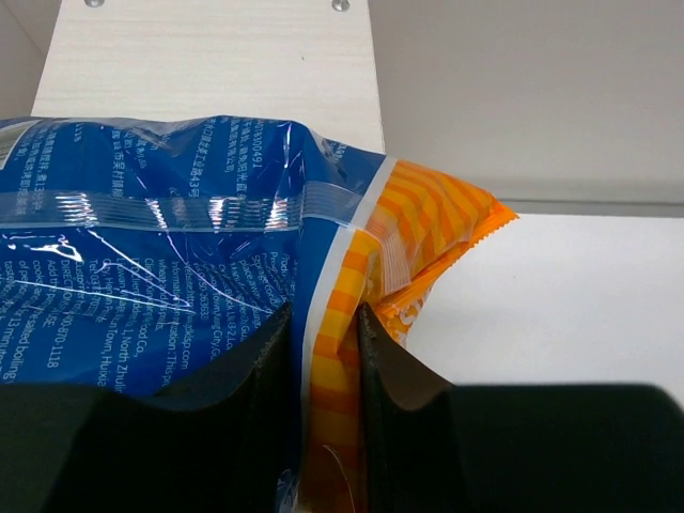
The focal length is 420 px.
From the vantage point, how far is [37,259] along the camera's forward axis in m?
0.17

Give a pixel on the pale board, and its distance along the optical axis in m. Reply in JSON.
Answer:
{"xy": [214, 53], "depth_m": 0.257}

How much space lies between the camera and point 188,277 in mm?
176

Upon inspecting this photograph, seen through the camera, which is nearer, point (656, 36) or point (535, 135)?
point (656, 36)

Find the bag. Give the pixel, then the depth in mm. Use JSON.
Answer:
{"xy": [192, 246], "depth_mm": 180}

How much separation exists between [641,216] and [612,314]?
186 mm

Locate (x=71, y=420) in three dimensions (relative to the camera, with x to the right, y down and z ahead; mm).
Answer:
(-22, 13, 33)

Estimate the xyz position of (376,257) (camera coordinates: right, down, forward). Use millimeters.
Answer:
(11, -1, 133)

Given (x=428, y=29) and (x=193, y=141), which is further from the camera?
(x=428, y=29)

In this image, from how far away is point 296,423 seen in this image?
115 millimetres

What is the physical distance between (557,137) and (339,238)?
49.8cm

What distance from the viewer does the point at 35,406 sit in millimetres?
33

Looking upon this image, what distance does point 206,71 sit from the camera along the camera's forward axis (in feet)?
0.83

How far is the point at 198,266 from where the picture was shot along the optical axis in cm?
17.8

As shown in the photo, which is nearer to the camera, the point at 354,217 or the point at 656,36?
the point at 354,217

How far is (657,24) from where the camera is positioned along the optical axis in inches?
14.47

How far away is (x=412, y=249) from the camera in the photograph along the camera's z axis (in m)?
0.15

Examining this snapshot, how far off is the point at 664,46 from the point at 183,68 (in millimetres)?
430

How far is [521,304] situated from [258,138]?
20.03 inches
